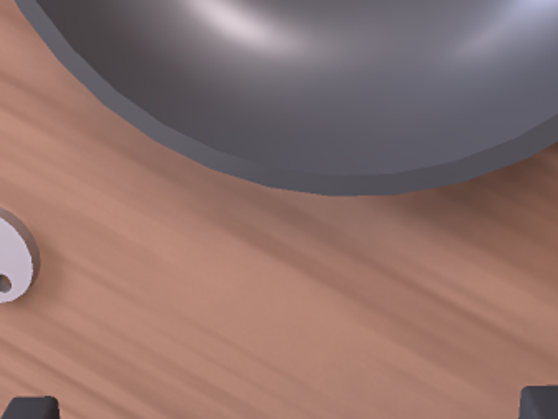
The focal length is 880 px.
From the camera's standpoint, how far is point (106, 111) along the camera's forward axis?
14.8 cm

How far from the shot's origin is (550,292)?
13.9 cm

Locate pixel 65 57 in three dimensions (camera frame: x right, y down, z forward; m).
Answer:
(-0.030, -0.021, 0.122)

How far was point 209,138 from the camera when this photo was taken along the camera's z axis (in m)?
0.122

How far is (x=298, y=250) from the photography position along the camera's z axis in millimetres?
149

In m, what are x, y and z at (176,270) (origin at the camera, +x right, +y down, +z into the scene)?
(-0.018, 0.011, 0.157)

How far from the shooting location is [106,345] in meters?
0.168

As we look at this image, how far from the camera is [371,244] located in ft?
0.474

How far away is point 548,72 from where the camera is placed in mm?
111

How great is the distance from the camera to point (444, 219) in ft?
0.457

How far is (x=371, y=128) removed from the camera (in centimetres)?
12.1
